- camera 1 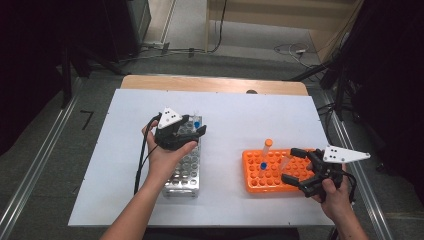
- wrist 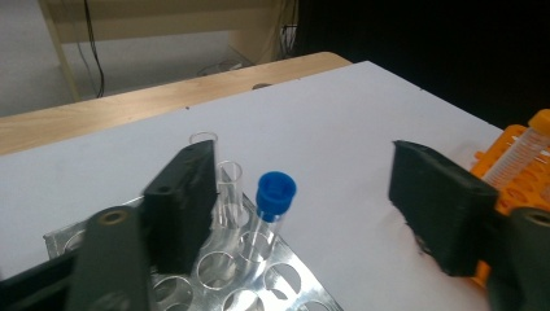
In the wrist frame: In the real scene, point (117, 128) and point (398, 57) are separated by one thousand one hundred fifty-eight millimetres, point to point.
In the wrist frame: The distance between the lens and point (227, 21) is one thousand five hundred seventy millimetres.
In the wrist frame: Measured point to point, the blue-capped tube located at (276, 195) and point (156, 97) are three hundred fifty-four millimetres apart.
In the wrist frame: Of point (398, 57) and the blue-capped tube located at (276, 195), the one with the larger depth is point (398, 57).
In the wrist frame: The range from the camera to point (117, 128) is three hundred seventeen millimetres.
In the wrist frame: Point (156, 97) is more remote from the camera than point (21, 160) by one hundred forty-two millimetres.
